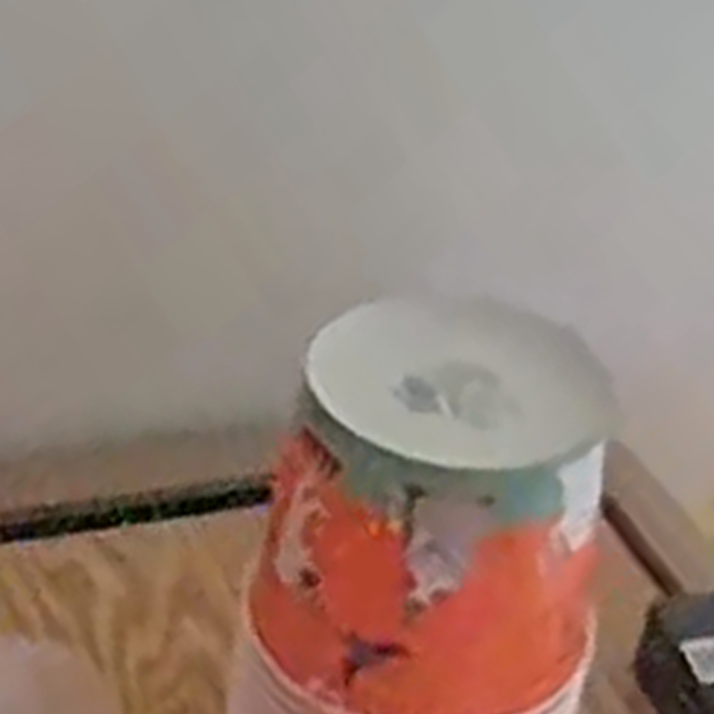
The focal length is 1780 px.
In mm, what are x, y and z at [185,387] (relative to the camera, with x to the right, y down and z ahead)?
(-162, 29, 1676)

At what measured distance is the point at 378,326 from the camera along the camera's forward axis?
756 mm

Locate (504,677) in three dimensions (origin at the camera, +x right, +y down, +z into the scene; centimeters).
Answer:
(6.3, 13.7, 75.9)

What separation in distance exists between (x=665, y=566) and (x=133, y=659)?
0.34m

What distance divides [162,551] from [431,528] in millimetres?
322

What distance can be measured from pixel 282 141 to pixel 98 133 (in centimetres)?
16.1

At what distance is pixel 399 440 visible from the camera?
2.284 ft

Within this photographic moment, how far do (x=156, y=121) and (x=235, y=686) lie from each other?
73.9cm

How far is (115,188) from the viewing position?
1.57 m

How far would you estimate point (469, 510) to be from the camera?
0.69 metres

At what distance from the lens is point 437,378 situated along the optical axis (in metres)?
0.75

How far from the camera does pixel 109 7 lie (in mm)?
1496

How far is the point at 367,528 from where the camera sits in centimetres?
71.5

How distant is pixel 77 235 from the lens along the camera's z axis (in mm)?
1594

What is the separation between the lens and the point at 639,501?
3.548ft

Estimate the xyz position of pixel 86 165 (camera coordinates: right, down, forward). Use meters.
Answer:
(-0.237, -0.167, 1.556)

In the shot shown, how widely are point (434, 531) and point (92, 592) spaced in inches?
11.91
